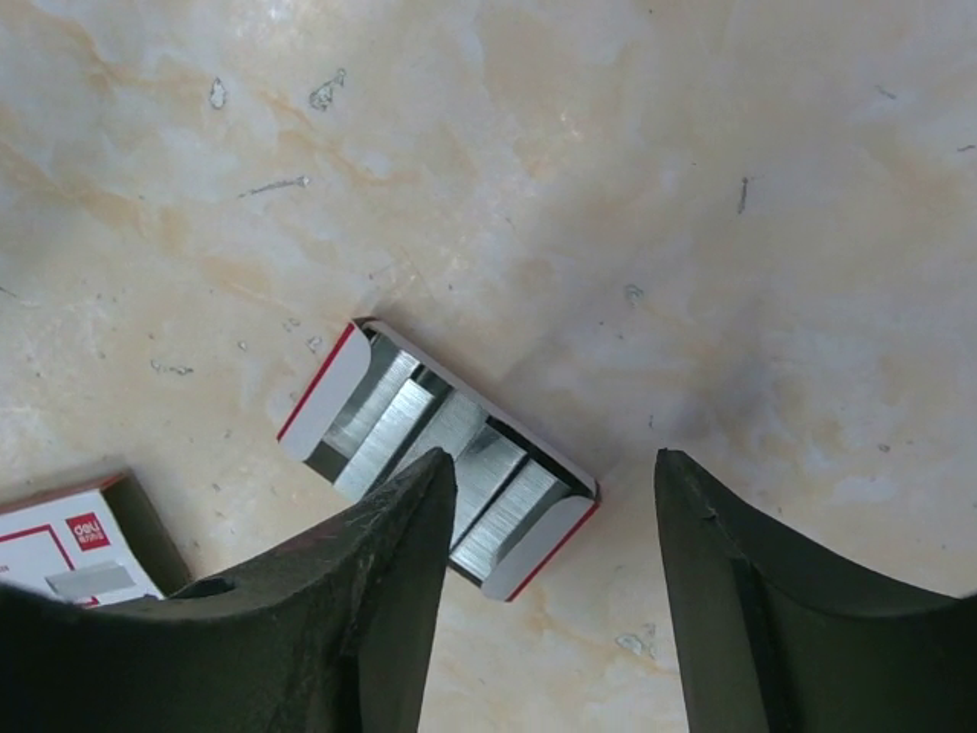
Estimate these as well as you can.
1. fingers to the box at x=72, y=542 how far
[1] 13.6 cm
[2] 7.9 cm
[1]
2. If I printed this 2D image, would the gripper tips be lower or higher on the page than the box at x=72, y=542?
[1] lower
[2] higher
[2]
